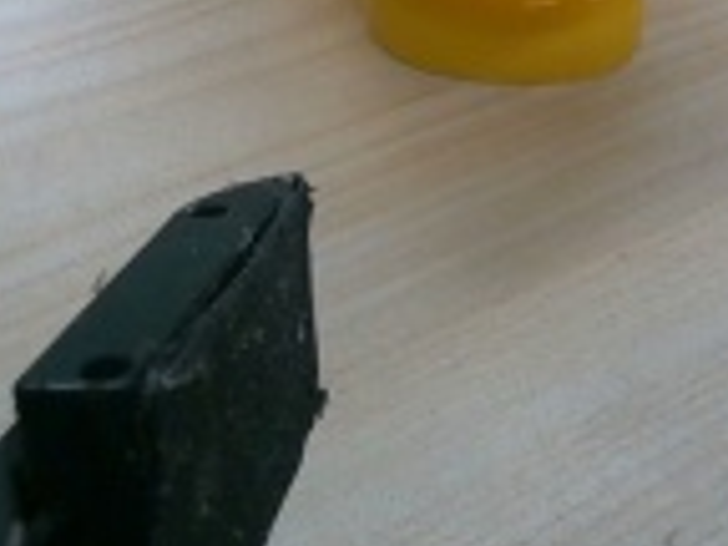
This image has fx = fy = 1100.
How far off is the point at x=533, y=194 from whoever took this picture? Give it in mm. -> 177 mm
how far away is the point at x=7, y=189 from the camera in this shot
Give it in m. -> 0.178 m
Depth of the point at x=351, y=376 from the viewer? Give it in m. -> 0.156 m
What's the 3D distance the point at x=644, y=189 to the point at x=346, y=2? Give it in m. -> 0.069 m
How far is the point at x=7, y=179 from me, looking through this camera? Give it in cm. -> 18.0 cm
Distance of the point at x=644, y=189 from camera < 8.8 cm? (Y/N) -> N
